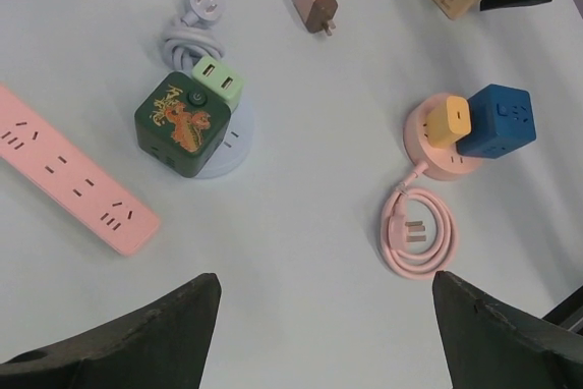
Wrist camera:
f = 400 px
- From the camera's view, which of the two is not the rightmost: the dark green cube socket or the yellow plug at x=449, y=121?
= the dark green cube socket
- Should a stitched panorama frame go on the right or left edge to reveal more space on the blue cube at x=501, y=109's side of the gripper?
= right
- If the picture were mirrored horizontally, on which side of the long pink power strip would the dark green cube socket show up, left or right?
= left
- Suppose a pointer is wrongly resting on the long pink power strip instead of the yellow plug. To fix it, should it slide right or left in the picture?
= right
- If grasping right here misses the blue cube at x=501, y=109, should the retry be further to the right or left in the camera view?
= right
